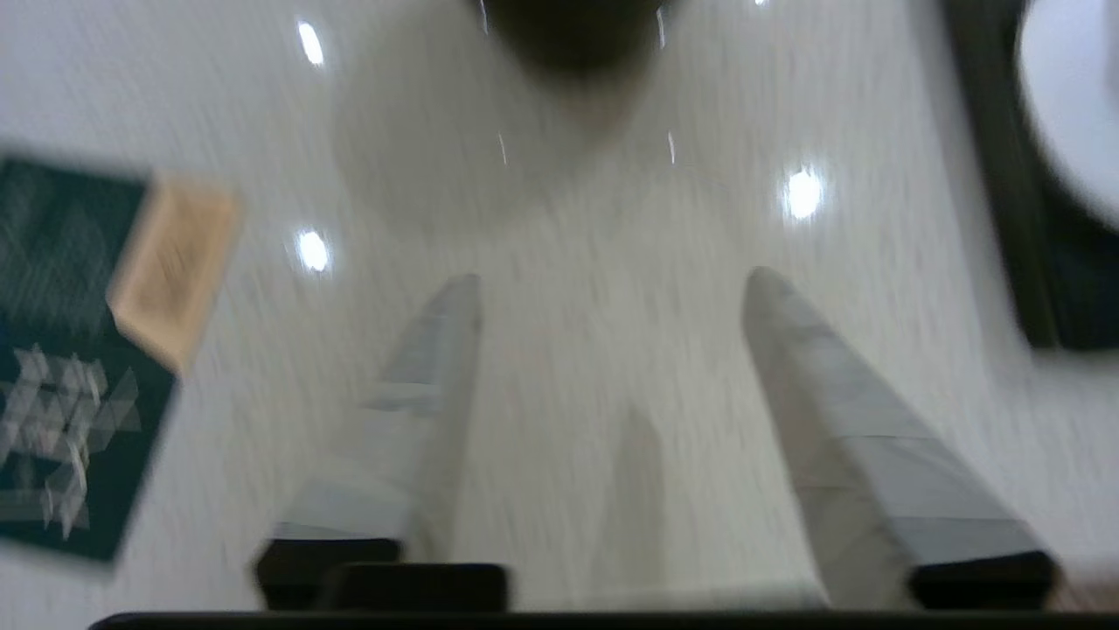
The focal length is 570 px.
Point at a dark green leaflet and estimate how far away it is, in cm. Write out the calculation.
Position in the image: (71, 350)
Edges: (87, 172), (87, 556)
Size in pixels = 556 - 172 = 384 px
Real size ≈ 13.5 cm
Distance from the camera = focal length · real size / size in pixels = 570 · 13.5 / 384 = 20.0 cm
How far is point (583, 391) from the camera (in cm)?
18.2
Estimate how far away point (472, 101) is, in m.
0.206
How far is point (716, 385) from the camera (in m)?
0.179
